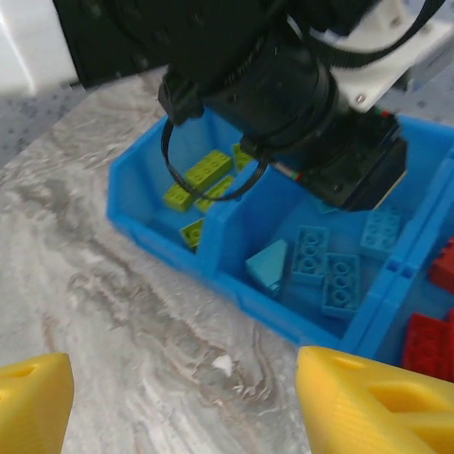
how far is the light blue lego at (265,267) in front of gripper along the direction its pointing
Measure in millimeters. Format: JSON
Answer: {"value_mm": 264}
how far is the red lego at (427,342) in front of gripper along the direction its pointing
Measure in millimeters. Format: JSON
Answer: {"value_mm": 176}
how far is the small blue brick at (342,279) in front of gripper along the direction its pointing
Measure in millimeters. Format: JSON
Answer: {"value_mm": 245}
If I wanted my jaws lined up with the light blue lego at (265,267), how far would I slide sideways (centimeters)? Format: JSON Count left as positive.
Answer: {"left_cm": -9.0}
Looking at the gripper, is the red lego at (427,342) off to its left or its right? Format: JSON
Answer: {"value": "right"}
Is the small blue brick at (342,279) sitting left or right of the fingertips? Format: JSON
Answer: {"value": "right"}
